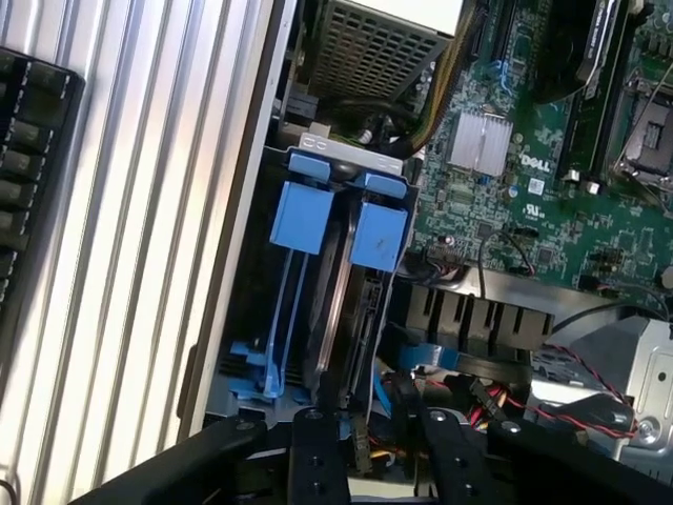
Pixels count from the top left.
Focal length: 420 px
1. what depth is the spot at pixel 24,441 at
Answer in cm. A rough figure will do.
It's about 30 centimeters away.
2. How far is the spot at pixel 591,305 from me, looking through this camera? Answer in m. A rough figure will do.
It's 0.36 meters away.
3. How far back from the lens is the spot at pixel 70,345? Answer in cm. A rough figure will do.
Approximately 30 centimeters.
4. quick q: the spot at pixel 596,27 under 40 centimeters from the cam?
yes
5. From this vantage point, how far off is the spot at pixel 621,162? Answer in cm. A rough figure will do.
Looks like 34 centimeters.
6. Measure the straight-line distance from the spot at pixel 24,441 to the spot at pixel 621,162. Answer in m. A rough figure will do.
It's about 0.52 meters.
